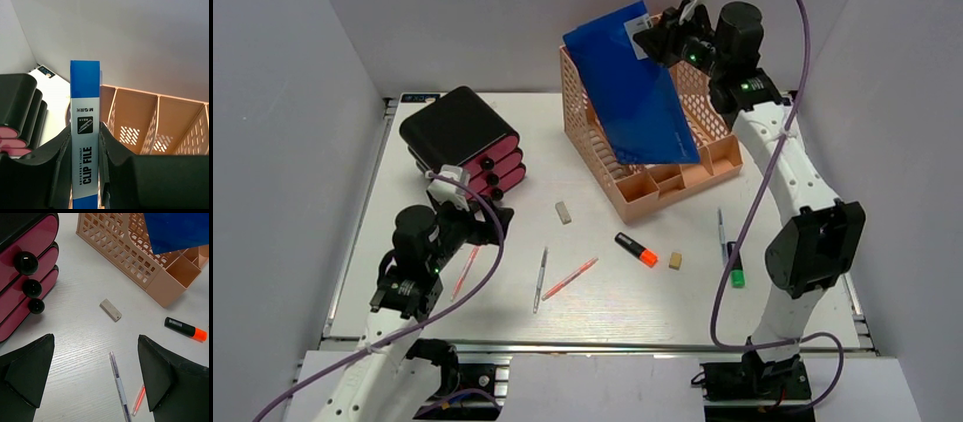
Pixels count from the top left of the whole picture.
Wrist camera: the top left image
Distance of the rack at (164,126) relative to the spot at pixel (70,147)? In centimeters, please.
31.2 cm
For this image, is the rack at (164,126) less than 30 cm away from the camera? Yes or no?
no
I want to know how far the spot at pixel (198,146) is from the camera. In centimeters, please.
30.9 cm
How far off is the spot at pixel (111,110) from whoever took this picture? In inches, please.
11.8 in
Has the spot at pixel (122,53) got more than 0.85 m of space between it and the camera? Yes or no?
no
